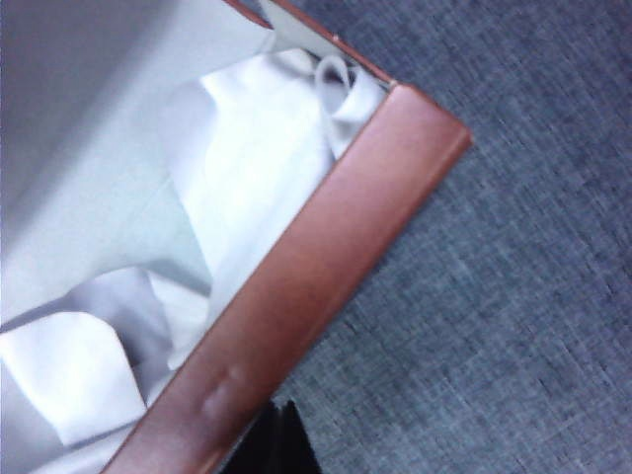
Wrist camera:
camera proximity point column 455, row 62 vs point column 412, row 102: point column 412, row 102
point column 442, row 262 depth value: 126mm
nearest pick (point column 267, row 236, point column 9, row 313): point column 267, row 236
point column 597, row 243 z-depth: 125mm
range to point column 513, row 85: 123mm
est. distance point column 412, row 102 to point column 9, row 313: 126mm
